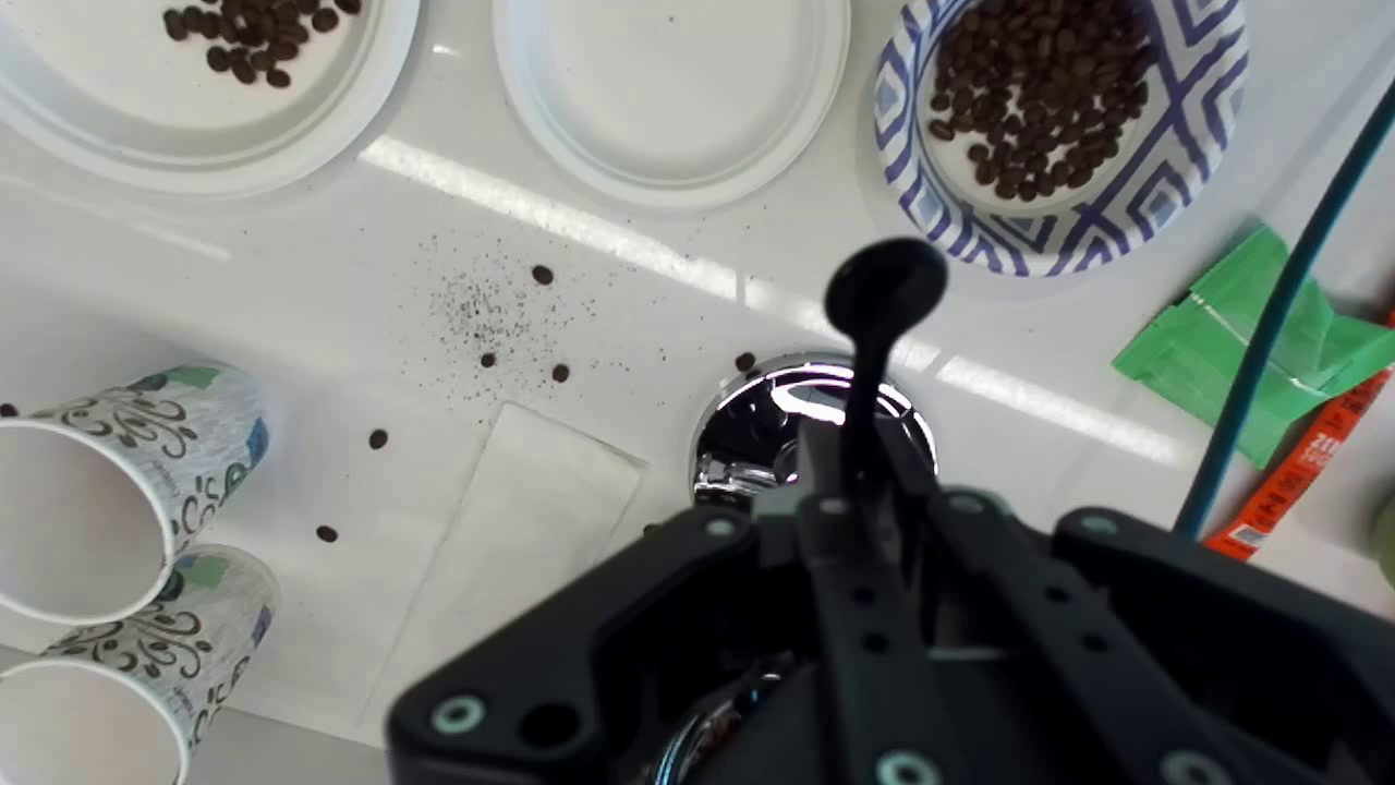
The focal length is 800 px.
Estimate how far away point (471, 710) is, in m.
0.085
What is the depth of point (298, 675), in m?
0.465
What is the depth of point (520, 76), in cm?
34.3
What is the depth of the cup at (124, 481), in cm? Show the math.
Real size ≈ 8.4 cm
Edge pixels: (98, 393), (157, 592)
Size in pixels = sqrt((157 - 98)^2 + (592 - 393)^2) = 208 px
Distance = focal length * real size / size in pixels = 800 * 8.4 / 208 = 32.3 cm
